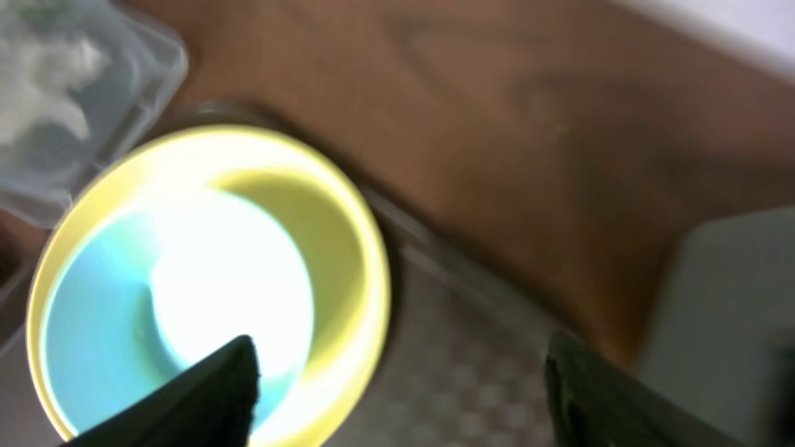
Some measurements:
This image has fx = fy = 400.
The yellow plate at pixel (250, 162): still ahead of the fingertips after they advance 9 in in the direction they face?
Nope

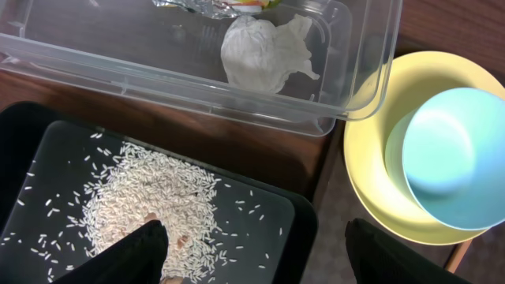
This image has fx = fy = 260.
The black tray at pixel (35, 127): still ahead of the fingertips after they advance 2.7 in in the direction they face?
Yep

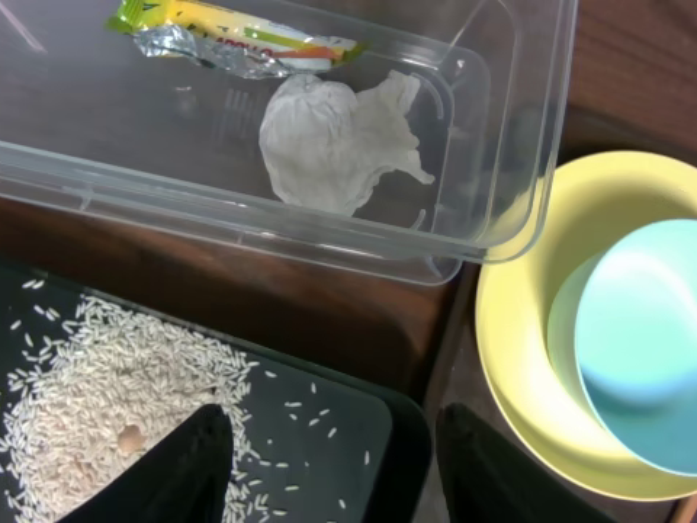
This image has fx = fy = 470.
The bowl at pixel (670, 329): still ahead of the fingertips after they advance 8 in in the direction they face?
Nope

